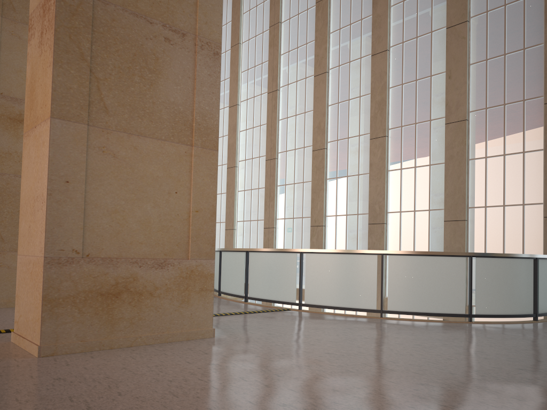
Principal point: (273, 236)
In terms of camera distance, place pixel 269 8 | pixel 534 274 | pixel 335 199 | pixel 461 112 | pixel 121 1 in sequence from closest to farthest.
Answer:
pixel 121 1
pixel 534 274
pixel 461 112
pixel 335 199
pixel 269 8

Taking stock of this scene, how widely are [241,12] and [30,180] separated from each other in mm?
22550

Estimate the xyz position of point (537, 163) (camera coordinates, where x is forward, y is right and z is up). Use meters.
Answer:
(14.77, 8.24, 2.28)

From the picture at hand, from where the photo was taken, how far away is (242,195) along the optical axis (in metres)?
26.0

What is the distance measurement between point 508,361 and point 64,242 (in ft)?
23.3

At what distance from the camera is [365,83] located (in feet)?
65.5

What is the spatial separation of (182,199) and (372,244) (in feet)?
39.6

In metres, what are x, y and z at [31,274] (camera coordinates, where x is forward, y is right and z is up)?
(7.35, -3.77, -0.59)

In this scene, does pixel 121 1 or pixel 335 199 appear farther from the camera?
pixel 335 199

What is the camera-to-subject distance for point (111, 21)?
7.67 m

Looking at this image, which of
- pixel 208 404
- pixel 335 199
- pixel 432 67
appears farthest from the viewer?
pixel 335 199

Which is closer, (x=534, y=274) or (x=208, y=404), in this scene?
(x=208, y=404)

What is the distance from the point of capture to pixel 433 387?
580 centimetres

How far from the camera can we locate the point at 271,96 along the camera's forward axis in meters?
24.3

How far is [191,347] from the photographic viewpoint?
25.7ft

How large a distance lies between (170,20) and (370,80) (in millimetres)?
12898

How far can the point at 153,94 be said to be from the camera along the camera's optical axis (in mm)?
8151

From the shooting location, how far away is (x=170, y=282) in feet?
27.2

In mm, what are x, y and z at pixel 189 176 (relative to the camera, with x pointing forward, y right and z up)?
(8611, -1523, 1085)

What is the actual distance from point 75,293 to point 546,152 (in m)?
13.9

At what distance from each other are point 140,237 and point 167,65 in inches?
121

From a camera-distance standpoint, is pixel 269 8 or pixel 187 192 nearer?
pixel 187 192

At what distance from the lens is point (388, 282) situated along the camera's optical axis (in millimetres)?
12309
